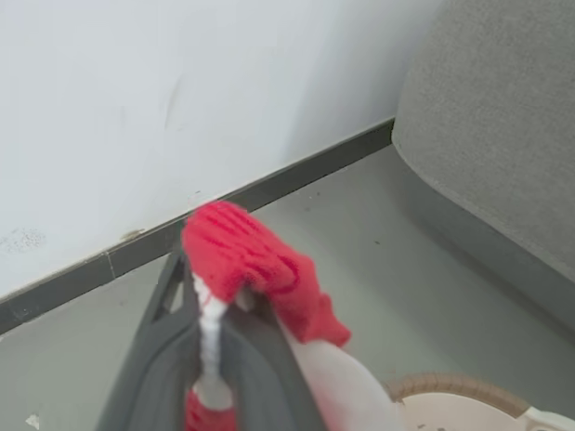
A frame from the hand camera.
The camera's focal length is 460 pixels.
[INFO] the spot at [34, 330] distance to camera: 0.438 metres
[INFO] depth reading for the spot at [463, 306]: 0.497 metres
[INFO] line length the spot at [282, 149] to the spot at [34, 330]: 0.335 metres
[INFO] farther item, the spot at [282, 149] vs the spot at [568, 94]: the spot at [282, 149]
